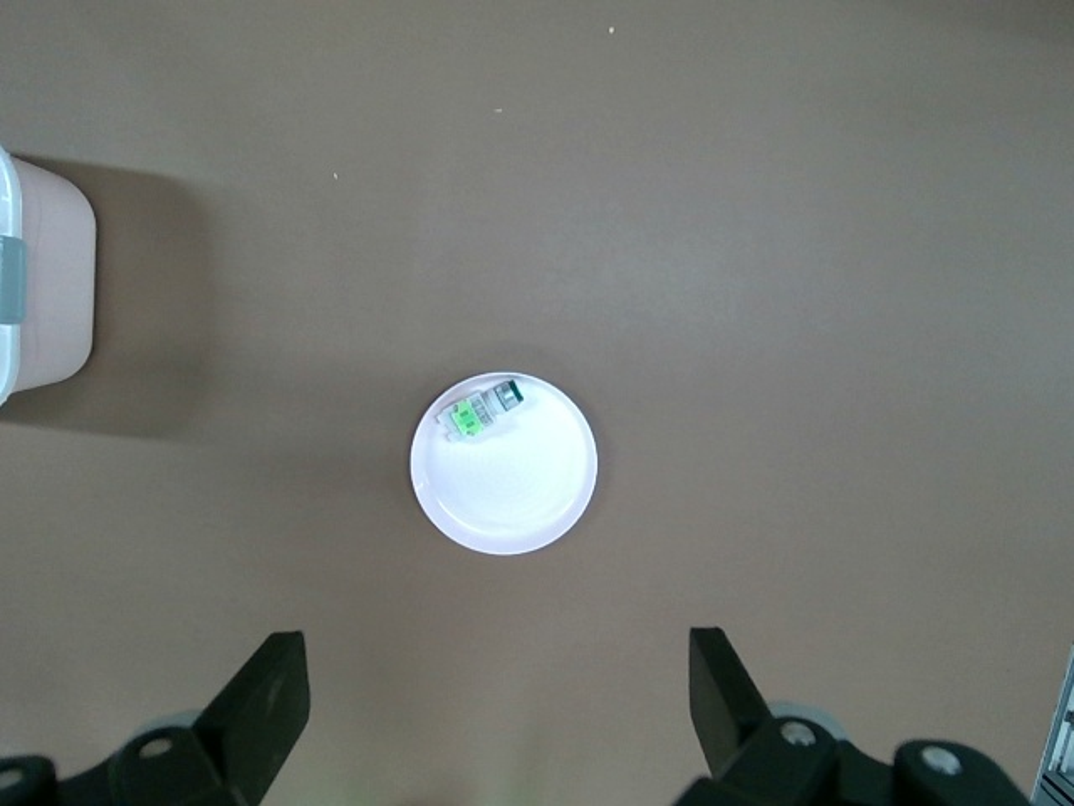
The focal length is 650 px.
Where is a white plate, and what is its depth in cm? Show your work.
Pixel: (505, 491)
Opposite edges: (411, 464), (596, 464)
Apparent span = 596 − 411 = 185 px
True span ≈ 18.3 cm
Distance from the camera = focal length × true span / apparent span = 650 × 18.3 / 185 = 64.3 cm
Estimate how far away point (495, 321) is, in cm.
64.1
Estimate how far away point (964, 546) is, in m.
0.682
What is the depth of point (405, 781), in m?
0.707
